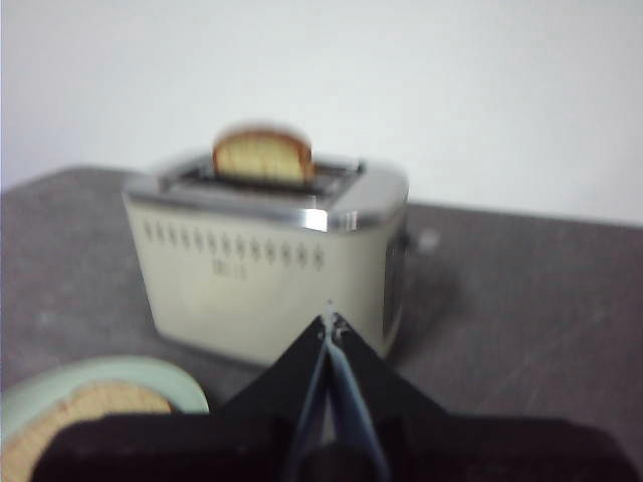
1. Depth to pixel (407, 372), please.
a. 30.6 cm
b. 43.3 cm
b. 43.3 cm
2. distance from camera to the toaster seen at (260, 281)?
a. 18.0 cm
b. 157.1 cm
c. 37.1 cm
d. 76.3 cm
c. 37.1 cm
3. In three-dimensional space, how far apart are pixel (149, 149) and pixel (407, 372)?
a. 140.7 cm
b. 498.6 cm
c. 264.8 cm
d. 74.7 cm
d. 74.7 cm
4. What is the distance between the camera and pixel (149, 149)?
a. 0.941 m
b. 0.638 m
a. 0.941 m
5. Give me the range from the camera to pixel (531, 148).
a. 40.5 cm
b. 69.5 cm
b. 69.5 cm
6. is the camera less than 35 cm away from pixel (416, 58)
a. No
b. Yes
a. No
